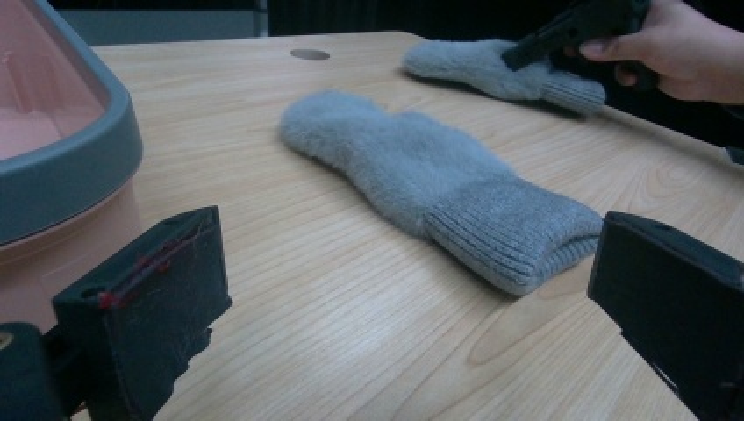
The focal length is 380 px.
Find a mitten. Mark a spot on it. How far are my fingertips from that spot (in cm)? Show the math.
Where the fingertips would meet: at (404, 236), depth ≈ 11.4 cm
Mitten: at (437, 185), depth ≈ 21.9 cm
Ahead = object depth − fingertip depth = 21.9 − 11.4 = 10.5 cm
Right of the fingertips ≈ 2.8 cm
Down from the fingertips ≈ -2.2 cm
Straight-line distance = √(ahead² + right² + down²) = √(10.5² + 2.8² + (-2.2)²) = 11.1 cm
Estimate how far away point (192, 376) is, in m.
0.135
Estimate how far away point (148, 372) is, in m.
0.063
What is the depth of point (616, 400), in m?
0.148
